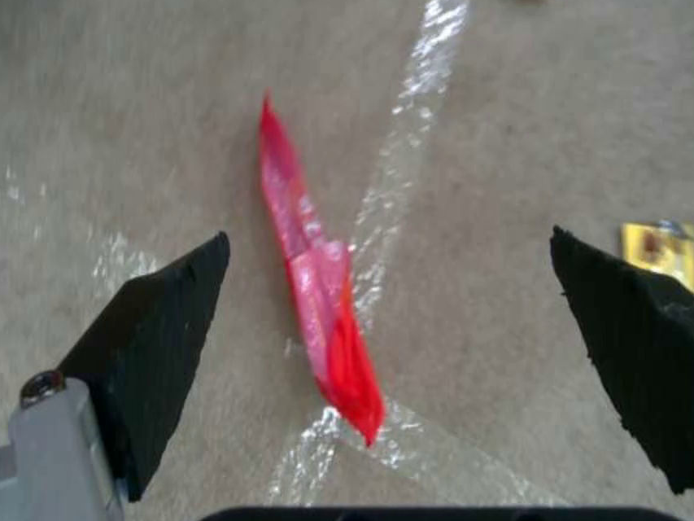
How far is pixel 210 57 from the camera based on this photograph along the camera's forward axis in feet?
1.183

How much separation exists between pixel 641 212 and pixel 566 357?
5.69 inches

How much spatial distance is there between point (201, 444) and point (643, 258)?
0.443 m

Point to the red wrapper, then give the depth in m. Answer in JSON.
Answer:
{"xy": [319, 289], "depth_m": 0.314}

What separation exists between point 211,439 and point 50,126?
0.237m

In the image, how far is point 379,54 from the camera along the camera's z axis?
1.247 feet

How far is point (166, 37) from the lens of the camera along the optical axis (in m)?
0.358

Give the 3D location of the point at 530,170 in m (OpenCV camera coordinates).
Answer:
(0.183, -0.067, 0.388)

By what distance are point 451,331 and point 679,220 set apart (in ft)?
0.878

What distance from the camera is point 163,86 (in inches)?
13.91

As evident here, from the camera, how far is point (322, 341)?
0.309 meters

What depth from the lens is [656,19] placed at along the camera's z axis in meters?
0.424

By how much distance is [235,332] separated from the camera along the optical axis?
0.340 meters

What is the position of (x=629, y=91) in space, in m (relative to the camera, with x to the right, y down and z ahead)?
(0.301, -0.135, 0.410)

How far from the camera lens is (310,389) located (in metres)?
0.342
